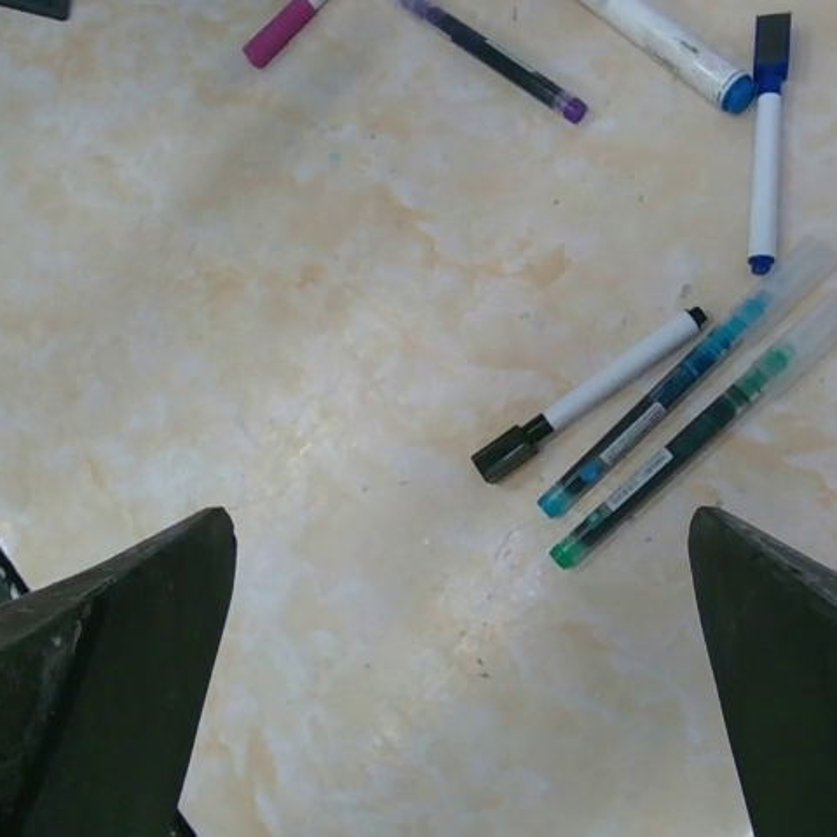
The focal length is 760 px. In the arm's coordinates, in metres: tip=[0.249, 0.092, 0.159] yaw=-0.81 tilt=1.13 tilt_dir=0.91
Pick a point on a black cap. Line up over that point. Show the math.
Black cap: at (510, 452)
Going straight down, the gripper lands at: (581, 565)
Offset right in the image: about -0.025 m
Offset up in the image: about 0.043 m
Image right, in the arm's axes = (cos(yaw), sin(yaw)) = (cos(-0.81), sin(-0.81)) = (0.689, -0.724)
Image up, in the arm's axes = (-sin(yaw), cos(yaw)) = (0.724, 0.689)
Move = offset right * image right + offset up * image up = -0.025 * (0.689, -0.724) + 0.043 * (0.724, 0.689) = (0.014, 0.048) m
New position = tip + move = (0.249, 0.092) + (0.014, 0.048) = (0.263, 0.140) m
Length of the move = sqrt(0.014^2 + 0.048^2) = 0.050 m
Already lined up (within 0.02 m)? 0.050 >= 0.02, so no
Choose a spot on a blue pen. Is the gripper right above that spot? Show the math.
Blue pen: at (811, 260)
Going straight down, the gripper lands at: (581, 565)
Offset right in the image: about 0.089 m
Offset up in the image: about 0.110 m
Image right, in the arm's axes = (cos(yaw), sin(yaw)) = (cos(-0.81), sin(-0.81)) = (0.689, -0.724)
Image up, in the arm's axes = (-sin(yaw), cos(yaw)) = (0.724, 0.689)
Move = offset right * image right + offset up * image up = 0.089 * (0.689, -0.724) + 0.110 * (0.724, 0.689) = (0.141, 0.011) m
New position = tip + move = (0.249, 0.092) + (0.141, 0.011) = (0.390, 0.103) m
Length of the move = sqrt(0.141^2 + 0.011^2) = 0.141 m
Lined up (within 0.02 m)? 0.141 >= 0.02, so no
